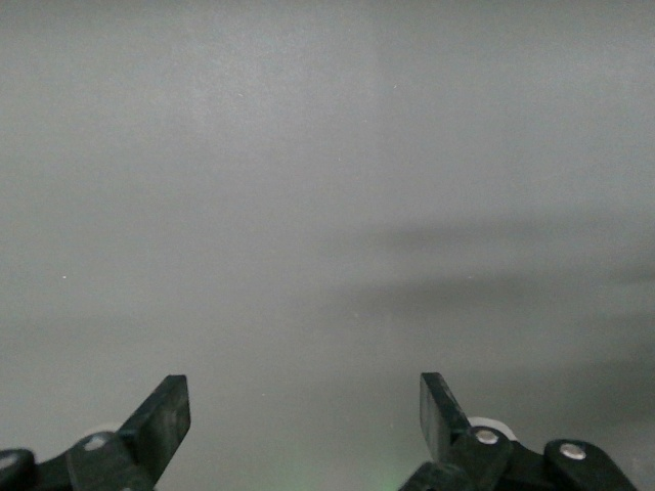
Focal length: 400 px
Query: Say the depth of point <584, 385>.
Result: 55.4 cm.
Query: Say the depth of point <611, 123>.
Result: 46.6 cm.
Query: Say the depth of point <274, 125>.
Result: 47.5 cm.
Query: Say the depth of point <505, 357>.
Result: 54.6 cm.
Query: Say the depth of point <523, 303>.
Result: 52.6 cm.
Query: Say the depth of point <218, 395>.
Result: 57.0 cm.
